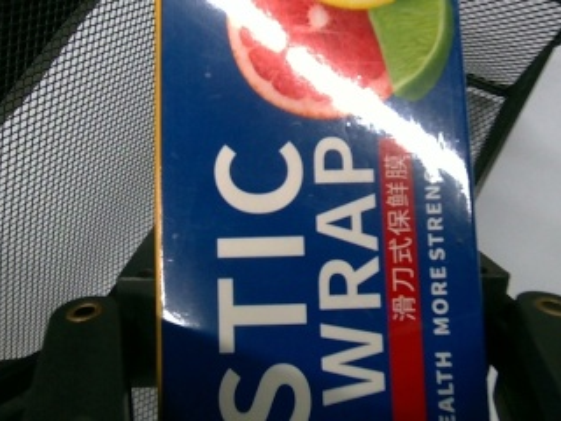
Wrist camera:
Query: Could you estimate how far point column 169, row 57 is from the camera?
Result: 6.8 cm
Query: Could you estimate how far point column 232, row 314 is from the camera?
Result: 6.5 cm
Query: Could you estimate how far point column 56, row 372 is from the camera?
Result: 5.2 cm
